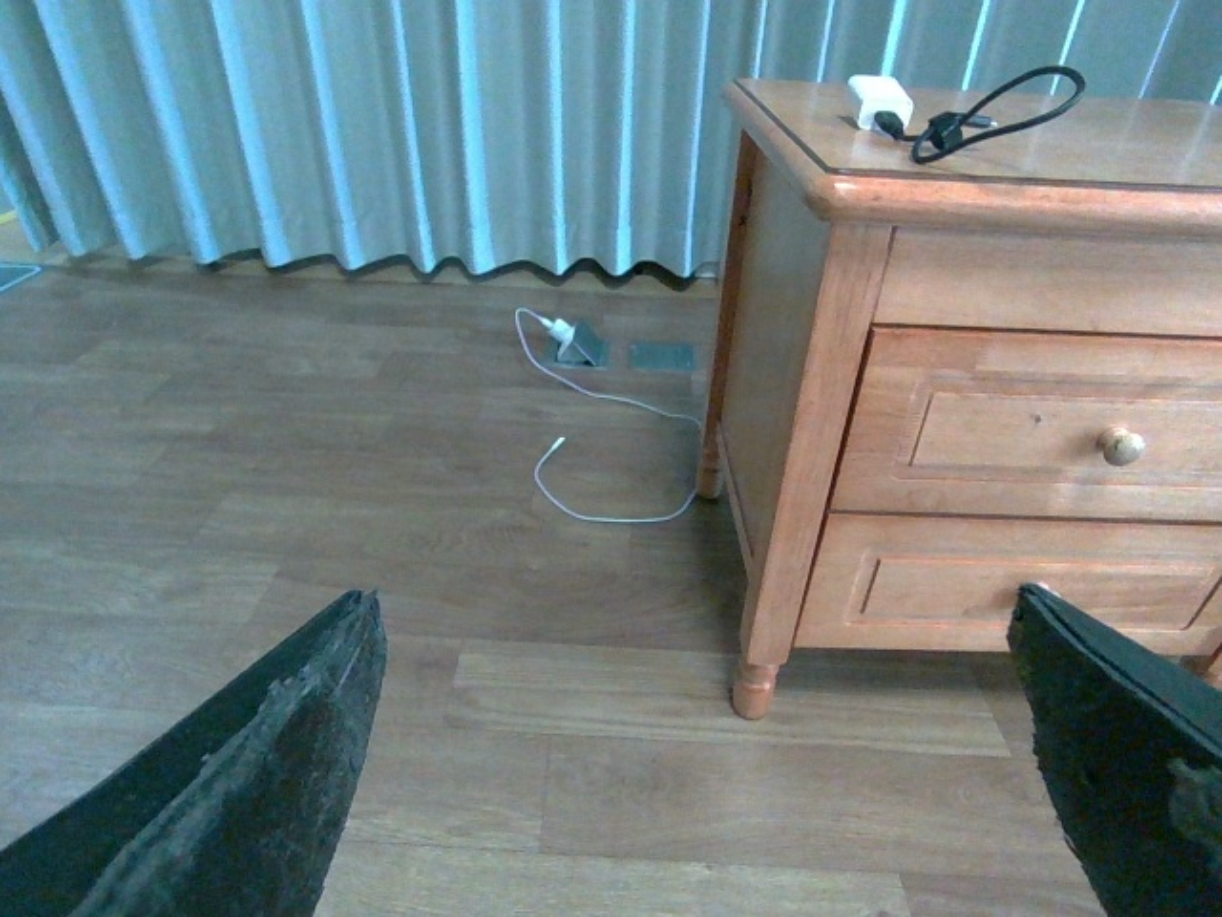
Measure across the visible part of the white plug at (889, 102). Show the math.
Actual size ≈ 4.1 cm
Endpoints: (852, 102), (911, 102)
Size in the image = 911 − 852 = 59 px
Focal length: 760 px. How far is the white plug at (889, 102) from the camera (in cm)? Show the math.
Depth = focal length × actual size ÷ size in the image = 760 × 4.1 ÷ 59 = 52.8 cm
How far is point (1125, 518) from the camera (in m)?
0.575
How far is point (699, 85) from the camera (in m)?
1.434
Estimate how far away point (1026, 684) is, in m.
0.096
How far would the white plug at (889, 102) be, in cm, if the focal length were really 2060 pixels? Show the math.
Depth = focal length × actual size ÷ size in the image = 2060 × 4.1 ÷ 59 = 143.2 cm
